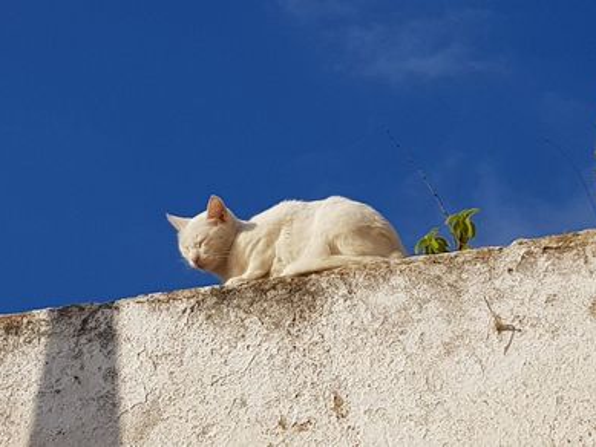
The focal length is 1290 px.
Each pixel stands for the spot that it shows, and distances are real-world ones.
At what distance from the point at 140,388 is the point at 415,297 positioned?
78 cm

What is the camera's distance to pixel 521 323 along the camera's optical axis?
3.27 meters

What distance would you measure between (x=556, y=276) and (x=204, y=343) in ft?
3.15

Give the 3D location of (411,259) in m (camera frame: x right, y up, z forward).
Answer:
(0.31, -0.10, 3.48)

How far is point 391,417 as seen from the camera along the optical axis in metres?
3.25

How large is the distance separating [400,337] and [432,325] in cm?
9

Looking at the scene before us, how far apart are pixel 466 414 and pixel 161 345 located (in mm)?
875

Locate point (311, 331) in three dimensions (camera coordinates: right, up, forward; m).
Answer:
(0.04, -0.29, 3.42)

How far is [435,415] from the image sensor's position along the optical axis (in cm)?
321

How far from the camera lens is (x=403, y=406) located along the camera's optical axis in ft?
10.7

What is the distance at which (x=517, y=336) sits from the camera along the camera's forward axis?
3251mm

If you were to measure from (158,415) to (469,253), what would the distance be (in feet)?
3.06

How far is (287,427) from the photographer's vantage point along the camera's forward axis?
331 cm

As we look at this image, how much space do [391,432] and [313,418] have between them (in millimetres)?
207

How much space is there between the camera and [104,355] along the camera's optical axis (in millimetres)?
3565

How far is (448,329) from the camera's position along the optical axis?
332cm

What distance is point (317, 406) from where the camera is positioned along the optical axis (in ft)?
10.8

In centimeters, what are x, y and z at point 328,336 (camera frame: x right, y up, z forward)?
(8, -30, 340)
